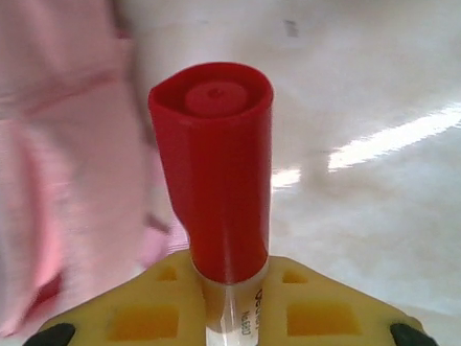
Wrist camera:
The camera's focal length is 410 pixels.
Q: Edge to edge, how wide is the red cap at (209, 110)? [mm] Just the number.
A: 17
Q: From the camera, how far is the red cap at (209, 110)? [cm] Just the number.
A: 5.8
